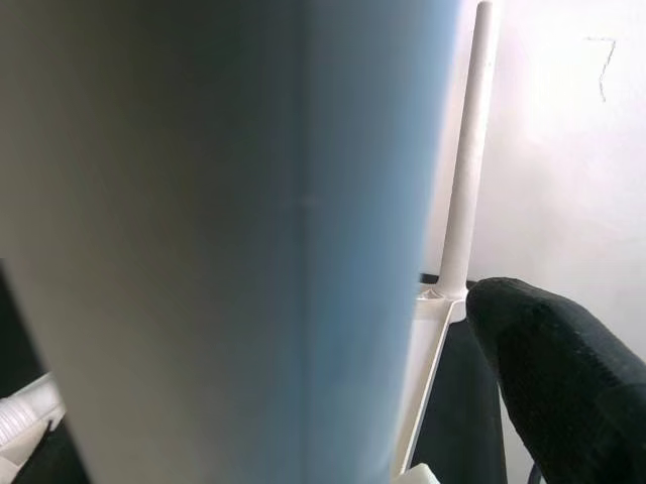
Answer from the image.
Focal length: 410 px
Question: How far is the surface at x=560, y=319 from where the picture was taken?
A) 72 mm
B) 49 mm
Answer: A)

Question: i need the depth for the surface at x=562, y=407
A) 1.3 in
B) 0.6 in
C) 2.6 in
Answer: C)

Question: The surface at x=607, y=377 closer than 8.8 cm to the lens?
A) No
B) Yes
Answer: B)

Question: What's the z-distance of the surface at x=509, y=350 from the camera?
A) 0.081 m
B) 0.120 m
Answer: A)

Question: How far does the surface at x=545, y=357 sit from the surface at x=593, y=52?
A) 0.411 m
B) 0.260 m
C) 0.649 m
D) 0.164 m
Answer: C)

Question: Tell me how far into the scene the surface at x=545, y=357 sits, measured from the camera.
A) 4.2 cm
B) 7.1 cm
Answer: B)

